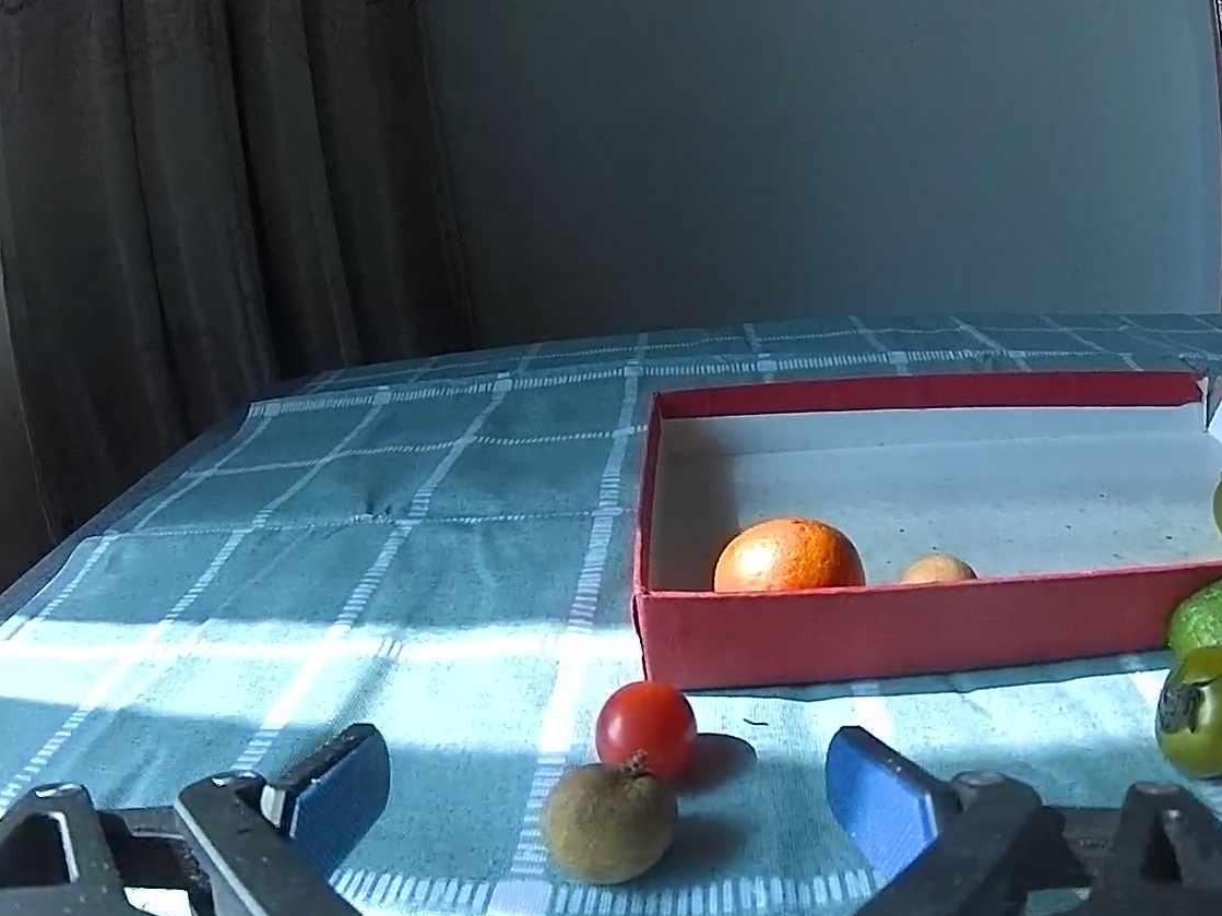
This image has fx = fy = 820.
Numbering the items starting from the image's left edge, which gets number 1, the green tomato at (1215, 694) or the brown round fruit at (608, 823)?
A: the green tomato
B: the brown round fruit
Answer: B
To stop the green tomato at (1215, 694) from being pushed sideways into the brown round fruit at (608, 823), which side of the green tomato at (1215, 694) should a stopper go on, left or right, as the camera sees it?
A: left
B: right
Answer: A
